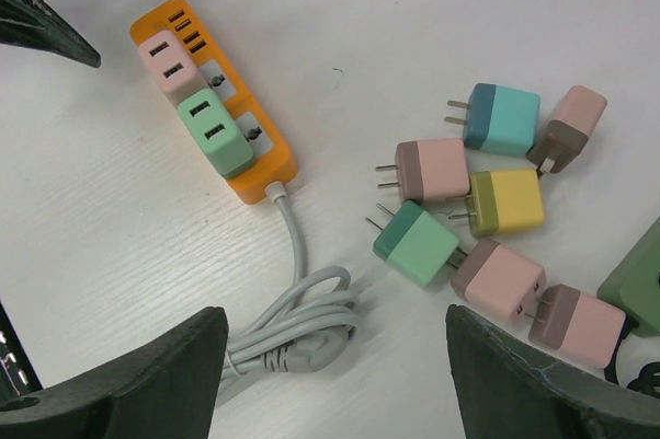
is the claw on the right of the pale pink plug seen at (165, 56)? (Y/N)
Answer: Y.
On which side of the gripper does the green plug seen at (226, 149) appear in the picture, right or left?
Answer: Left.
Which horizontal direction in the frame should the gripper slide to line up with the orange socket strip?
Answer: Left.
